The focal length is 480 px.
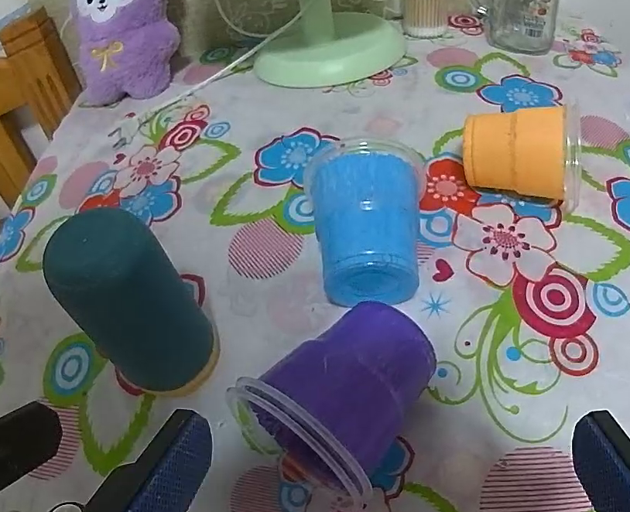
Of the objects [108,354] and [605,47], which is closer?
[108,354]

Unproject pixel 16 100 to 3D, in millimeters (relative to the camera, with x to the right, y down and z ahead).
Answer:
(-448, -230, 576)

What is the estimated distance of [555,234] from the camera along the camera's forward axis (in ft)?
0.968

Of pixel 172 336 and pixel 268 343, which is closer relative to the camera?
pixel 172 336

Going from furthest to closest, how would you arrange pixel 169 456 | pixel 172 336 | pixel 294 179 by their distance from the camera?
1. pixel 294 179
2. pixel 172 336
3. pixel 169 456

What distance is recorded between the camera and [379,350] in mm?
203

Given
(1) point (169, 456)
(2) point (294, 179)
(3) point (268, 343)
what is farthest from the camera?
(2) point (294, 179)

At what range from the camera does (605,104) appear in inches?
15.35

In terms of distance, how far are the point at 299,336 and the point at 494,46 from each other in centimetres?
41.9

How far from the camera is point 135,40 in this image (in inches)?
19.24

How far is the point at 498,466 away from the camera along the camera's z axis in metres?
0.206

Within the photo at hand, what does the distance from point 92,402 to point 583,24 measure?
27.64 inches

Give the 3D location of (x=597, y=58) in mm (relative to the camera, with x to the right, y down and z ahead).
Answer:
(322, -243, 456)

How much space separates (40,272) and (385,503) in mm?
335

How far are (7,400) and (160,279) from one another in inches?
7.63

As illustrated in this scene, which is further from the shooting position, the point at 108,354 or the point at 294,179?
the point at 294,179

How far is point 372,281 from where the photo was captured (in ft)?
0.845

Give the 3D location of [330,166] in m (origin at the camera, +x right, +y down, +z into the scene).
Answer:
(0.009, -0.052, 0.274)

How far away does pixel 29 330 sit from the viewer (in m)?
0.326

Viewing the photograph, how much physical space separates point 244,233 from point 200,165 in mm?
110

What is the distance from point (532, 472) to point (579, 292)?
0.121m

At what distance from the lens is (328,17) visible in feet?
1.578

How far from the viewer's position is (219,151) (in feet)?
1.395
